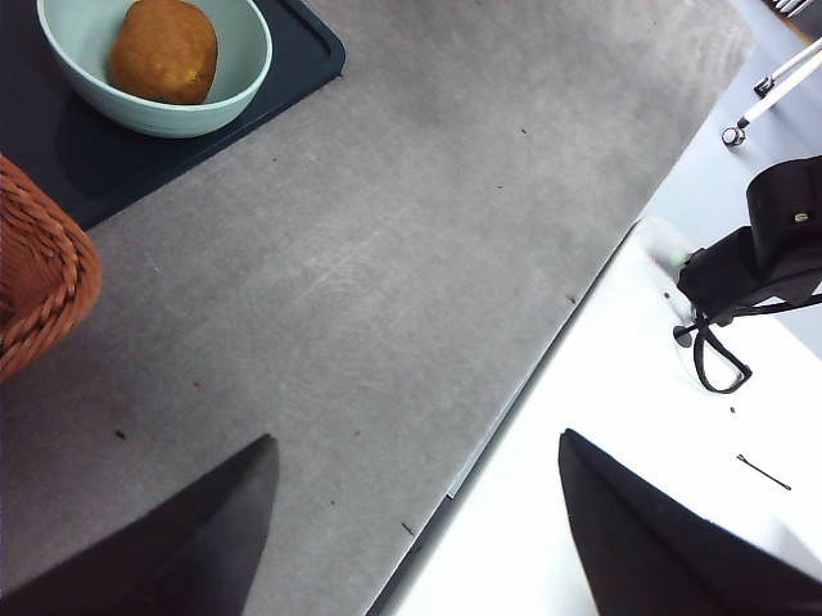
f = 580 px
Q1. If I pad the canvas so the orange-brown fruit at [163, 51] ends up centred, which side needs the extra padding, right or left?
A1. Left.

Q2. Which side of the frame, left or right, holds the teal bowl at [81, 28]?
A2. Left.

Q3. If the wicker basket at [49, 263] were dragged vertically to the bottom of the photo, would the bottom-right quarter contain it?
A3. No.

